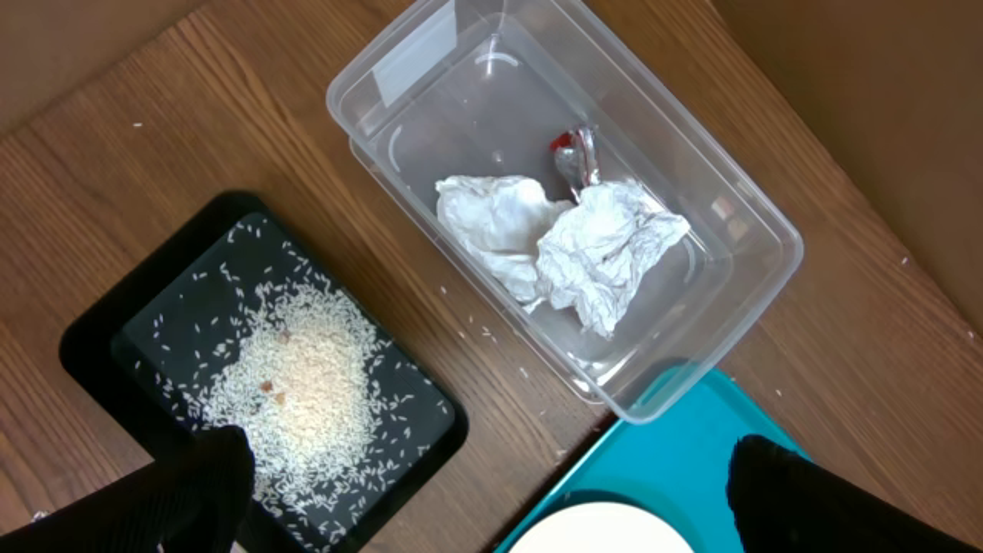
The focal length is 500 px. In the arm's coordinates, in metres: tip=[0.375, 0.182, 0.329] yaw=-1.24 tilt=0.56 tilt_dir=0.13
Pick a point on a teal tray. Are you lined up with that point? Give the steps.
Teal tray: pixel (653, 467)
Going straight down, the gripper lands at: (444, 351)
Gap right in the image ≈ 0.184 m
Gap up in the image ≈ -0.100 m
Image right, in the arm's axes = (cos(yaw), sin(yaw)) = (cos(-1.24), sin(-1.24)) = (0.325, -0.946)
Image up, in the arm's axes = (-sin(yaw), cos(yaw)) = (0.946, 0.325)
Move = gap right × image right + gap up × image up = 0.184 × (0.325, -0.946) + (-0.100) × (0.946, 0.325) = (-0.035, -0.207) m
Target = tip + move = (0.375, 0.182) + (-0.035, -0.207) = (0.340, -0.025) m
Length of the move = √((-0.035)² + (-0.207)²) = 0.210 m
Lined up (within 0.02 m)? 0.210 ≥ 0.02, so no
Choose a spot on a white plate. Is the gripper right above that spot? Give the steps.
White plate: pixel (595, 527)
Going straight down, the gripper lands at: (444, 351)
Gap right in the image ≈ 0.128 m
Gap up in the image ≈ -0.145 m
Image right, in the arm's axes = (cos(yaw), sin(yaw)) = (cos(-1.24), sin(-1.24)) = (0.325, -0.946)
Image up, in the arm's axes = (-sin(yaw), cos(yaw)) = (0.946, 0.325)
Move = gap right × image right + gap up × image up = 0.128 × (0.325, -0.946) + (-0.145) × (0.946, 0.325) = (-0.096, -0.168) m
Target = tip + move = (0.375, 0.182) + (-0.096, -0.168) = (0.279, 0.014) m
Length of the move = √((-0.096)² + (-0.168)²) = 0.193 m
Lined up (within 0.02 m)? 0.193 ≥ 0.02, so no
